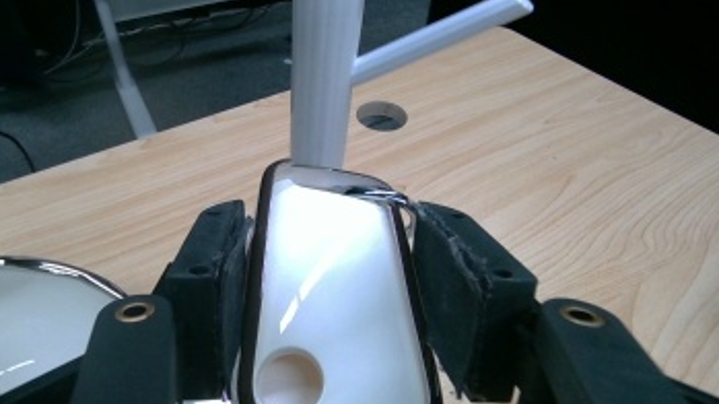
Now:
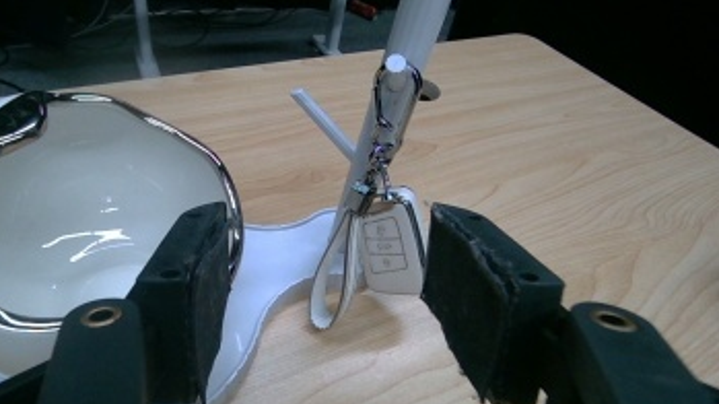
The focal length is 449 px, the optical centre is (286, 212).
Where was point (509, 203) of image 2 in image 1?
hidden
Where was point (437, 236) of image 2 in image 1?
on the gripper
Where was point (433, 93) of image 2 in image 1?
[401, 118]
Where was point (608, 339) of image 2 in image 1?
on the gripper
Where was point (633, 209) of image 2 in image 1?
[629, 231]
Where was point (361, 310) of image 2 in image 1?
out of view
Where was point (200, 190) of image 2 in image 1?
hidden
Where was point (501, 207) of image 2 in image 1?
hidden
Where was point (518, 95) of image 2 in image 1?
[493, 105]
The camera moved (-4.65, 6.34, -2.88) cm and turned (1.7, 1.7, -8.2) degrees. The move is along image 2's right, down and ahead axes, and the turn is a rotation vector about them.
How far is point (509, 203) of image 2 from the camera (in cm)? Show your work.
In image 1: hidden, so can't triangulate
Depth by eye ≈ 36.2 cm
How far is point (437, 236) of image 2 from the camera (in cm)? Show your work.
In image 1: it moves with the camera, so can't triangulate
Depth by eye ≈ 9.6 cm
